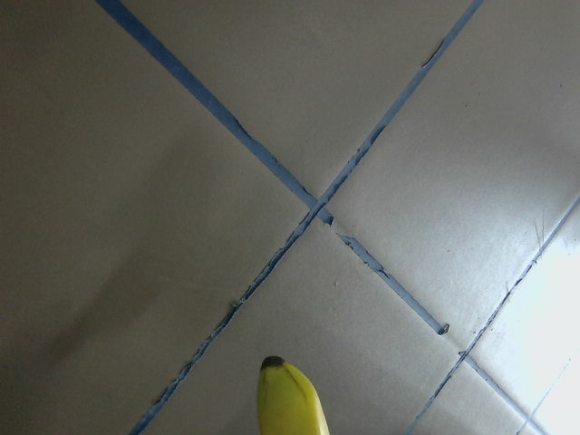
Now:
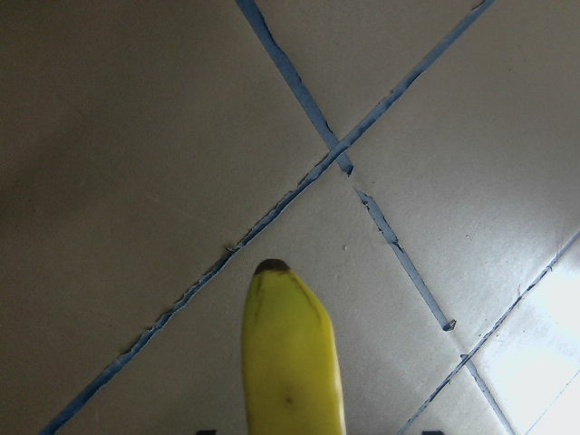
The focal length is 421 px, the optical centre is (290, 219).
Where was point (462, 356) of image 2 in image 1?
[460, 353]
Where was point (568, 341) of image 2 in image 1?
[565, 321]
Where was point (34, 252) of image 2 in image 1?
[74, 339]
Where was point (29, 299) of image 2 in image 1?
[74, 376]
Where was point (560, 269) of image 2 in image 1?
[545, 260]
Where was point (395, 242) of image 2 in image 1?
[381, 270]
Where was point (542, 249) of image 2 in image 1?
[524, 247]
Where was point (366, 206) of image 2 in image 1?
[350, 246]
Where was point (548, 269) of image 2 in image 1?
[533, 263]
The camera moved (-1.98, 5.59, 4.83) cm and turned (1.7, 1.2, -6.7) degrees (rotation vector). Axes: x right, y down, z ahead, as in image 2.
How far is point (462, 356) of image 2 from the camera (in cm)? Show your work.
Same point in image 1: (460, 353)
Lens distortion: small
Corrected for the turn = (460, 353) rotated by (-1.7, -1.2, 6.7) degrees = (434, 384)
Parallax in x = 434 - 462 = -28 px
Pixels from centre = 434 - 290 = 144 px
Depth = (focal length × move right - pixels from centre × move ahead) / parallax = (421 × (-1.98) - 144 × 4.83) / (-28) = (-833.58 - 695.52) / (-28) = -1529.1 / (-28) = 54.6 cm
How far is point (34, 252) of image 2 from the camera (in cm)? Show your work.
Same point in image 1: (74, 339)
Lens distortion: small
Corrected for the turn = (74, 339) rotated by (-1.7, -1.2, 6.7) degrees = (47, 327)
Parallax in y = 327 - 252 = 75 px
Pixels from centre = 327 - 219 = 108 px
Depth = (focal length × move down - pixels from centre × move ahead) / parallax = (421 × 5.59 - 108 × 4.83) / 75 = (2353.39 - 521.64) / 75 = 1831.75 / 75 = 24.4 cm
